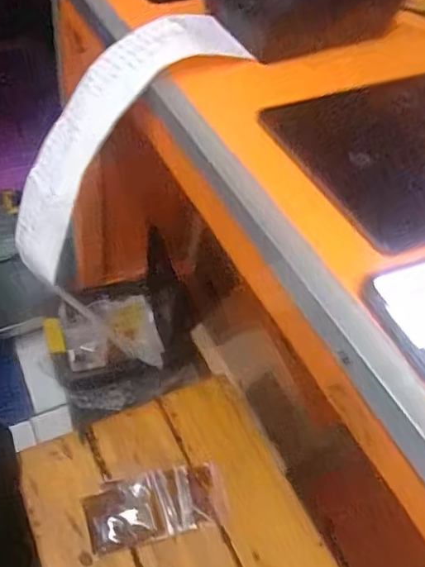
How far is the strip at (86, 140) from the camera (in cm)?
52.0
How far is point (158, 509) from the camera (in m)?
0.589
